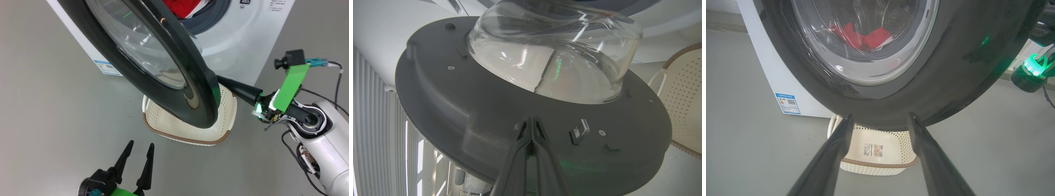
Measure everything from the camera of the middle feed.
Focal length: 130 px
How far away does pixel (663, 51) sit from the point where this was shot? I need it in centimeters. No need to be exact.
I'd say 37 centimeters.
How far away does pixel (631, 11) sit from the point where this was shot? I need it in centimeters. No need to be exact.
I'd say 28 centimeters.
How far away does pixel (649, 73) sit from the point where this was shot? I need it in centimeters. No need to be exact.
I'd say 53 centimeters.
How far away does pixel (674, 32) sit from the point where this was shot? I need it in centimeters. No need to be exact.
I'd say 27 centimeters.
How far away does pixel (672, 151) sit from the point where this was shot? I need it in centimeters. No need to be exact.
I'd say 40 centimeters.
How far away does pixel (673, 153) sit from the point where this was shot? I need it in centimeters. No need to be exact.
I'd say 40 centimeters.
